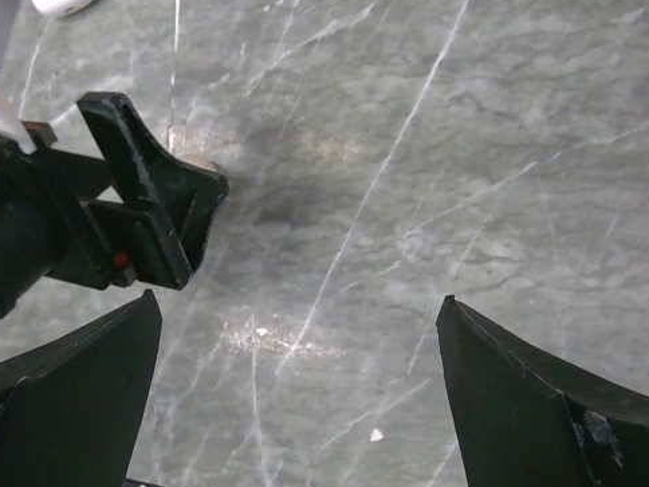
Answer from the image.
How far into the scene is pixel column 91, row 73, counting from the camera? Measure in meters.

0.400 m

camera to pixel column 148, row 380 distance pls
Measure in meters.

0.141 m

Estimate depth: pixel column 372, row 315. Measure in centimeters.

35.9 cm

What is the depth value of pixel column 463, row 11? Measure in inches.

13.3 in

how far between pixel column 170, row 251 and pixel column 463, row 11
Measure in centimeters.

23.9 cm

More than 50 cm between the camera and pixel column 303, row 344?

no

